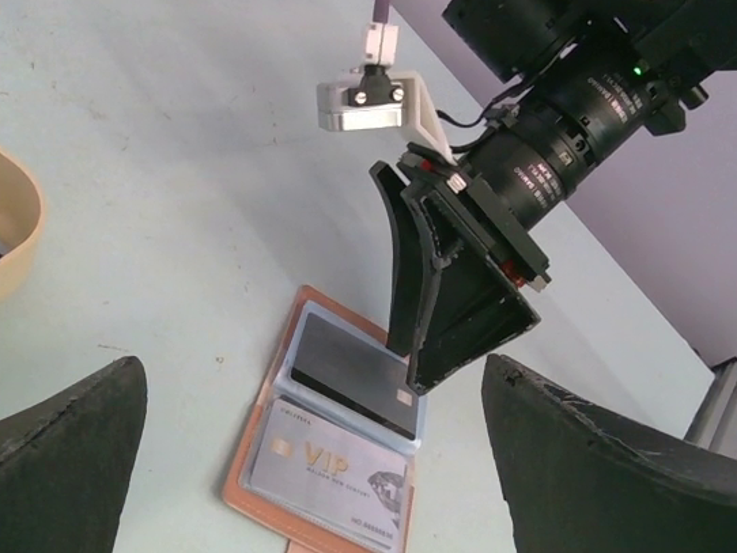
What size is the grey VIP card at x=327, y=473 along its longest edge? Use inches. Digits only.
3.5
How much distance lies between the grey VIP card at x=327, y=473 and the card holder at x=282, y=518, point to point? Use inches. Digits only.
1.4
